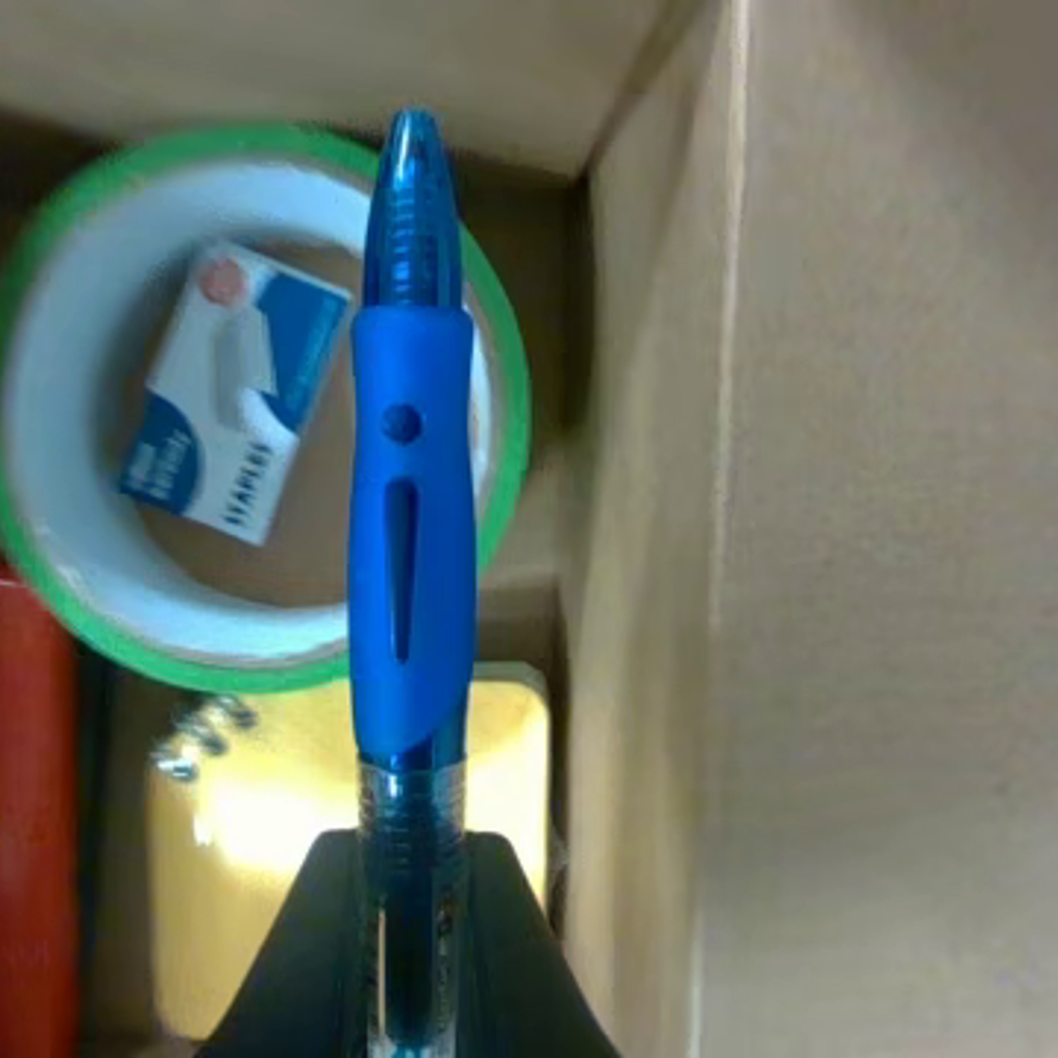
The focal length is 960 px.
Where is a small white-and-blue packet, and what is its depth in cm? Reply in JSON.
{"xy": [230, 436], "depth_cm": 18.5}
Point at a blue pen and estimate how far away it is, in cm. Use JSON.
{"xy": [404, 504], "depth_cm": 8.5}
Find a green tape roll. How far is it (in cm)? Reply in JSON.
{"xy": [60, 515], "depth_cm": 16.1}
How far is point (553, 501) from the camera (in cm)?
20.0
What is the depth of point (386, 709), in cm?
8.6
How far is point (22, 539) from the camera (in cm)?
15.3
